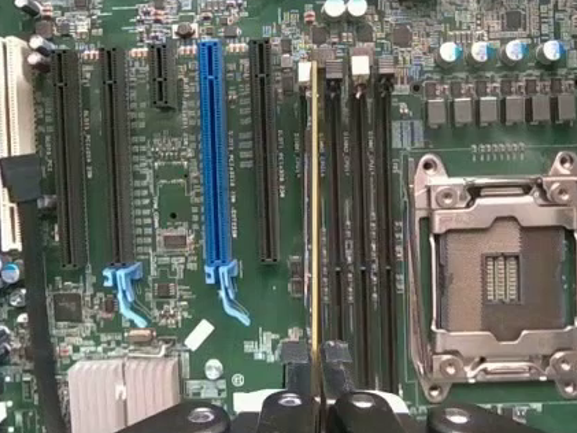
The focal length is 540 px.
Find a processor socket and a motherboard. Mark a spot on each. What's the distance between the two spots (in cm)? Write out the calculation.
Processor socket: at (499, 245), depth ≈ 22.0 cm
Motherboard: at (167, 77), depth ≈ 21.6 cm
Offset in the image plane ≈ 15.1 cm
Depth offset = 22.0 − 21.6 = 0.4 cm
Distance = √(offset in the image plane² + depth offset²) = √(15.1² + 0.4²) = 15.1 cm
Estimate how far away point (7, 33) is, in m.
0.226
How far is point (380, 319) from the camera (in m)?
0.223
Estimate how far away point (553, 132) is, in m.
0.221
